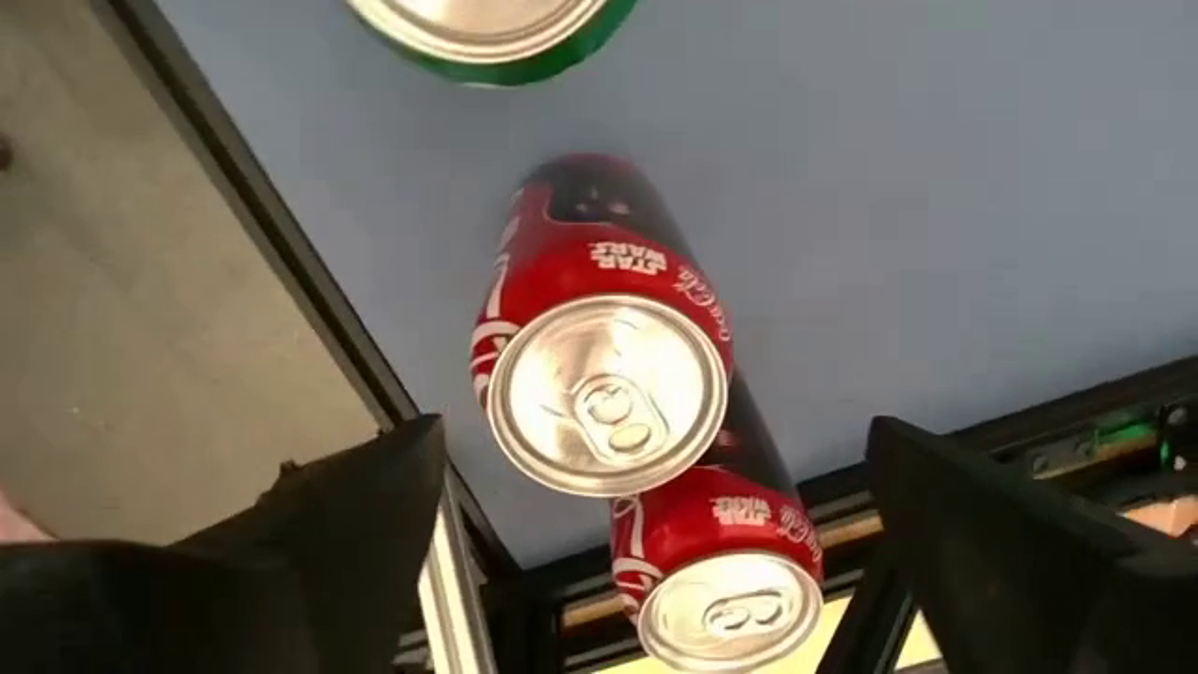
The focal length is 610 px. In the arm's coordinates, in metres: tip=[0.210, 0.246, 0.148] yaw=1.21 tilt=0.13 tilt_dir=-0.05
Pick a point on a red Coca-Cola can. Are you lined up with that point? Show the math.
Red Coca-Cola can: at (601, 343)
Where the gripper would land: (650, 369)
Gap right in the image ≈ -0.011 m
Gap up in the image ≈ 0.007 m
Image right, in the arm's axes = (cos(yaw), sin(yaw)) = (cos(1.21), sin(1.21)) = (0.353, 0.936)
Image up, in the arm's axes = (-sin(yaw), cos(yaw)) = (-0.936, 0.353)
Move = gap right * image right + gap up * image up = -0.011 * (0.353, 0.936) + 0.007 * (-0.936, 0.353) = (-0.010, -0.008) m
Goal = tip + move = (0.210, 0.246) + (-0.010, -0.008) = (0.200, 0.238) m
Length of the move = sqrt((-0.010)^2 + (-0.008)^2) = 0.013 m
Lined up (within 0.02 m)? 0.013 < 0.02, so yes
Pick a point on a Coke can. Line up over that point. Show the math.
Coke can: at (717, 555)
Where the gripper would land: (650, 369)
Gap right in the image ≈ 0.020 m
Gap up in the image ≈ -0.058 m
Image right, in the arm's axes = (cos(yaw), sin(yaw)) = (cos(1.21), sin(1.21)) = (0.353, 0.936)
Image up, in the arm's axes = (-sin(yaw), cos(yaw)) = (-0.936, 0.353)
Move = gap right * image right + gap up * image up = 0.020 * (0.353, 0.936) + (-0.058) * (-0.936, 0.353) = (0.061, -0.002) m
Goal = tip + move = (0.210, 0.246) + (0.061, -0.002) = (0.271, 0.244) m
Length of the move = sqrt(0.061^2 + (-0.002)^2) = 0.061 m
Already lined up (within 0.02 m)? 0.061 >= 0.02, so no
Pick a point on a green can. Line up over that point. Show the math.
Green can: at (493, 43)
Where the gripper would land: (650, 369)
Gap right in the image ≈ -0.028 m
Gap up in the image ≈ 0.064 m
Image right, in the arm's axes = (cos(yaw), sin(yaw)) = (cos(1.21), sin(1.21)) = (0.353, 0.936)
Image up, in the arm's axes = (-sin(yaw), cos(yaw)) = (-0.936, 0.353)
Move = gap right * image right + gap up * image up = -0.028 * (0.353, 0.936) + 0.064 * (-0.936, 0.353) = (-0.070, -0.004) m
Goal = tip + move = (0.210, 0.246) + (-0.070, -0.004) = (0.140, 0.242) m
Length of the move = sqrt((-0.070)^2 + (-0.004)^2) = 0.070 m
Already lined up (within 0.02 m)? 0.070 >= 0.02, so no
